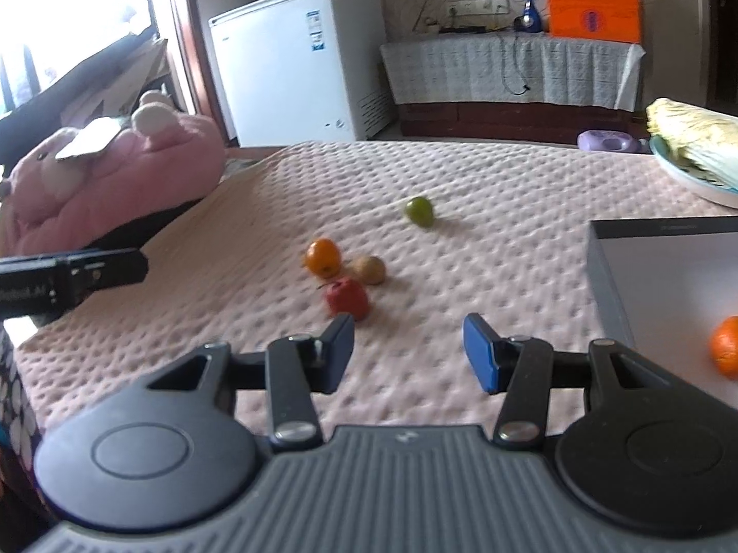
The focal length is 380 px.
Please identify which of the pink quilted bench at (454, 180) and the brown fruit at (367, 269) is nearest the camera. Answer: the brown fruit
Hey, how wide's the red fruit at (346, 298)? Answer: about 0.029 m
Tell me: the red fruit at (346, 298) or the green fruit at (419, 212), which is nearer the camera? Answer: the red fruit
How much distance separates the camera from the napa cabbage at (720, 149)? Answer: about 0.313 m
